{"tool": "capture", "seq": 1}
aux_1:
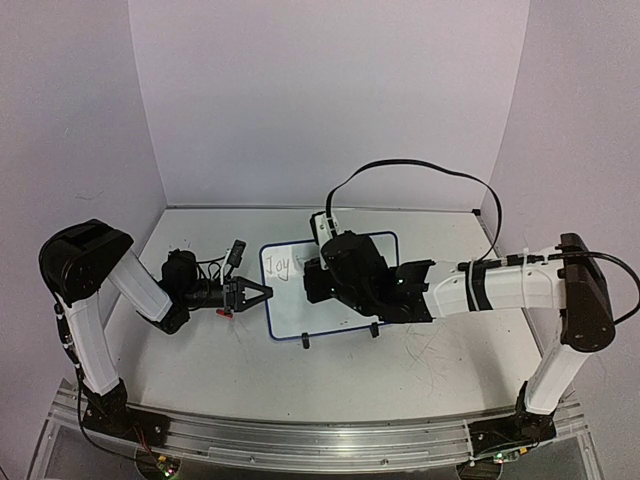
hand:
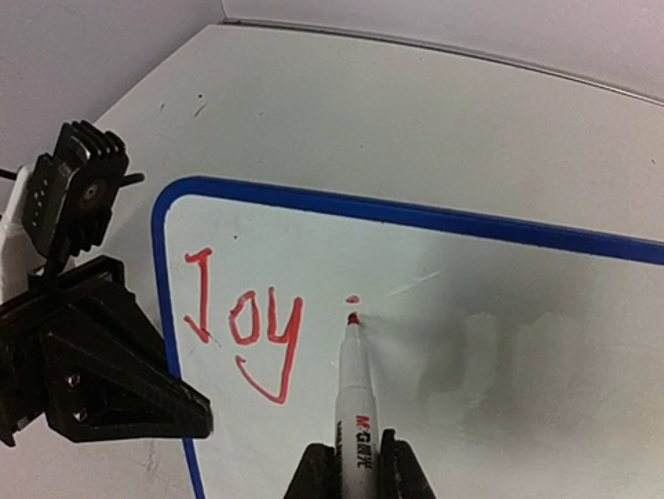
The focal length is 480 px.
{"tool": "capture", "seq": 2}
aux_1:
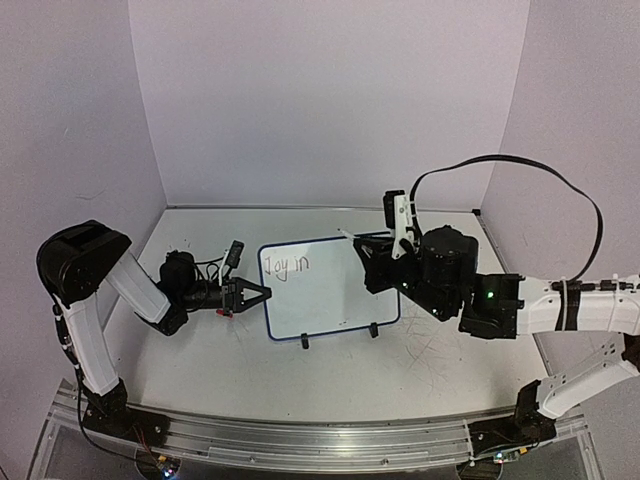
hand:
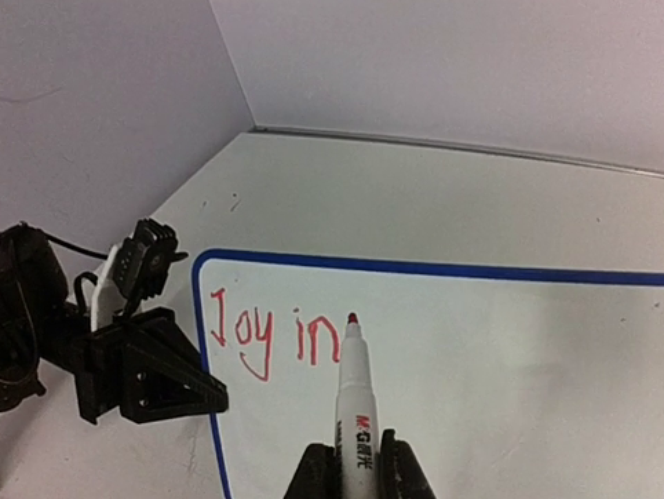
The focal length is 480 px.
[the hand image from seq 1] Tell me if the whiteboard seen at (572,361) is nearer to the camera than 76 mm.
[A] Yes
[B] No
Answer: [B] No
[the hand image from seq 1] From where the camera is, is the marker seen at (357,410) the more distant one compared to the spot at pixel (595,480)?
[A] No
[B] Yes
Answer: [A] No
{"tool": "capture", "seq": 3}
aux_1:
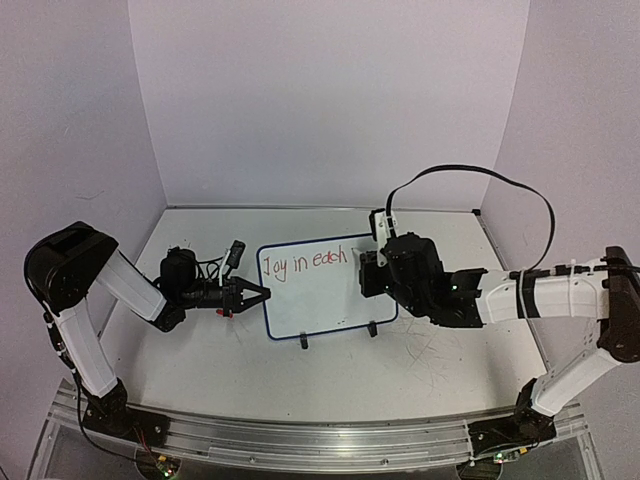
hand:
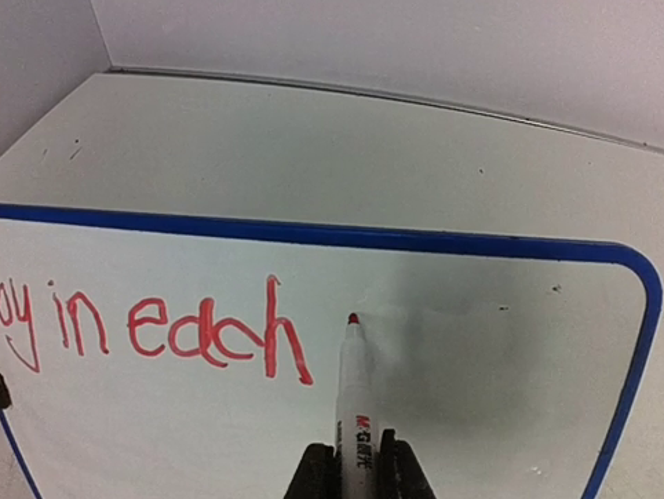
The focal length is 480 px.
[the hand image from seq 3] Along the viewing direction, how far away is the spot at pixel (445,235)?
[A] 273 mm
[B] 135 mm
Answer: [B] 135 mm
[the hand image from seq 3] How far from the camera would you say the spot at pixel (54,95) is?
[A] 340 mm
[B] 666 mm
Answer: [B] 666 mm
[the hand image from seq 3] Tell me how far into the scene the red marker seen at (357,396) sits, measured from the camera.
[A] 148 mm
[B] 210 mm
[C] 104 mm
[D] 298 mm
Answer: [C] 104 mm
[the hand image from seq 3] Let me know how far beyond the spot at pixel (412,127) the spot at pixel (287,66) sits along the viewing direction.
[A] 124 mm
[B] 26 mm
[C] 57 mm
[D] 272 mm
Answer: [A] 124 mm
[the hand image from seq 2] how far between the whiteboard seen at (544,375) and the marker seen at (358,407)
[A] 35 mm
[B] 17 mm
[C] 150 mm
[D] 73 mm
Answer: [C] 150 mm
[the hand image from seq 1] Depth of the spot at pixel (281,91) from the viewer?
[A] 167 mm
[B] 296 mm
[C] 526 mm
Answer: [C] 526 mm
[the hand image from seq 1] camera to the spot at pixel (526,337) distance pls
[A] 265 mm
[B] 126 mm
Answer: [B] 126 mm
